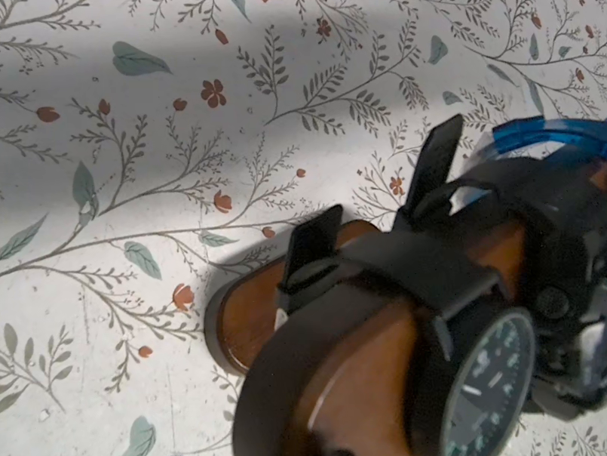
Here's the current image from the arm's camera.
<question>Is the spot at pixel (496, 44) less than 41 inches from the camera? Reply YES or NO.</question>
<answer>YES.</answer>
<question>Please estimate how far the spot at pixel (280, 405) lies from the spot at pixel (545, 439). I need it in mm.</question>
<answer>353 millimetres.</answer>
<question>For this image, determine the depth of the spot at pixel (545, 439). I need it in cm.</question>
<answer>39 centimetres.</answer>
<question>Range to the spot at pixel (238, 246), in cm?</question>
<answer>27 centimetres.</answer>
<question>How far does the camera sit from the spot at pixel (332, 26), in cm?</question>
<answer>35 centimetres.</answer>
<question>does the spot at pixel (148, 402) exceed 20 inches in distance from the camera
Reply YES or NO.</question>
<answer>NO.</answer>
